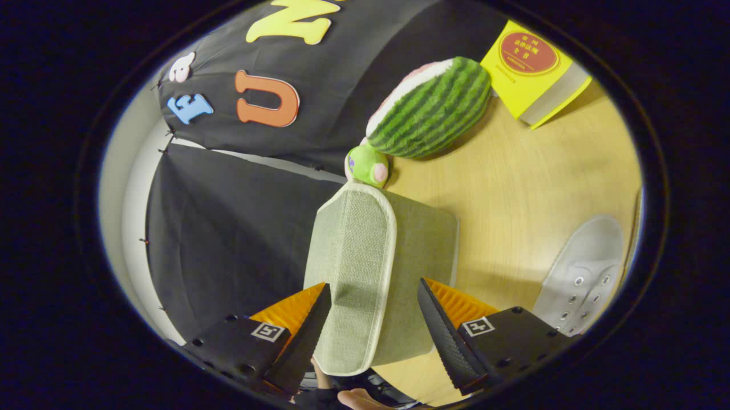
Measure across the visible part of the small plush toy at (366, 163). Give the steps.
Actual size ~ 12.2 cm
Edges: (346, 158), (390, 170)
Size in pixels = sqrt((390 - 346)**2 + (170 - 158)**2) = 46 px
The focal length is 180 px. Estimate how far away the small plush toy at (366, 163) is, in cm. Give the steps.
Distance from the camera = focal length * actual size / size in pixels = 180 * 12.2 / 46 = 47.7 cm
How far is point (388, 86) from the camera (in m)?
0.442
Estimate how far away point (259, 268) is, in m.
0.811
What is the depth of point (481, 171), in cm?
23.5
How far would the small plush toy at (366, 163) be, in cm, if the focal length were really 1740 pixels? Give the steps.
Distance from the camera = focal length * actual size / size in pixels = 1740 * 12.2 / 46 = 461.5 cm
